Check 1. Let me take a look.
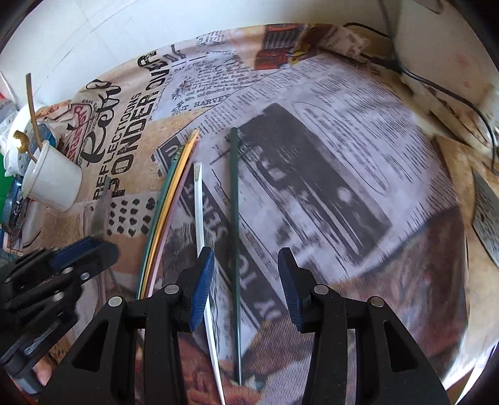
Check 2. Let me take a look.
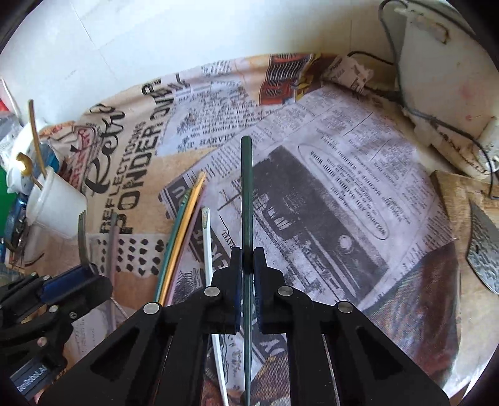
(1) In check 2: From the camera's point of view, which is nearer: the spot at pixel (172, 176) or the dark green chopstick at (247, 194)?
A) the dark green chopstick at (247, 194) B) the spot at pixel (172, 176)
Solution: A
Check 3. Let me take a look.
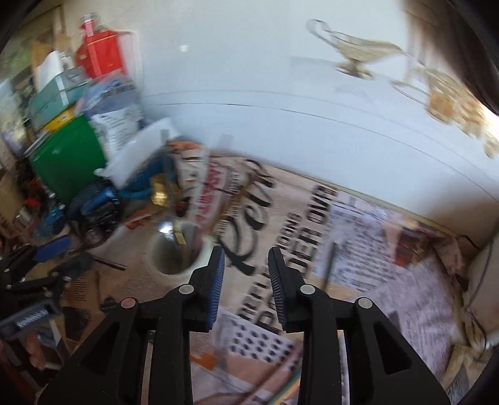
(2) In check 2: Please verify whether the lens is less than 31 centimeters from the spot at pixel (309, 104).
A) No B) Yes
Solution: B
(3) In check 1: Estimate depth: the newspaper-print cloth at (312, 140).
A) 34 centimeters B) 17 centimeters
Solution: B
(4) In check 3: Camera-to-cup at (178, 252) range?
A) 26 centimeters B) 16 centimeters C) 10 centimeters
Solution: A
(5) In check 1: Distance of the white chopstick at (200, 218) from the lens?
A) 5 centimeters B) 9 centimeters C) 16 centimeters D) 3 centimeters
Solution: C
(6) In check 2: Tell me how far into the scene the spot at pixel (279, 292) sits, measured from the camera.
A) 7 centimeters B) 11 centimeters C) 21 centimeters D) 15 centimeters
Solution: A
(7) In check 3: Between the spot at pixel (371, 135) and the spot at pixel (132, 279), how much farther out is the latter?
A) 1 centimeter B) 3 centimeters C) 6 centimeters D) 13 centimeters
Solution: C
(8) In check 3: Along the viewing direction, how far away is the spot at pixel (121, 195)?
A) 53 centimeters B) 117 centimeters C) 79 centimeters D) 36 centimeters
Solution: D
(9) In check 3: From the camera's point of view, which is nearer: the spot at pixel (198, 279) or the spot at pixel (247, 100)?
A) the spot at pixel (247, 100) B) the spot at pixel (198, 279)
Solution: B
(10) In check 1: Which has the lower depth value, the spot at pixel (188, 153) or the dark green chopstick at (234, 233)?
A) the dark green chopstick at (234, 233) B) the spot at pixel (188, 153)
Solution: A
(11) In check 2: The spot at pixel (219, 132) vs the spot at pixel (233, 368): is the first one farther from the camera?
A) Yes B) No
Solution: A
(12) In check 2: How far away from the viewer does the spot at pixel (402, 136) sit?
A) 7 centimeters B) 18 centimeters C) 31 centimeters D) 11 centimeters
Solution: B
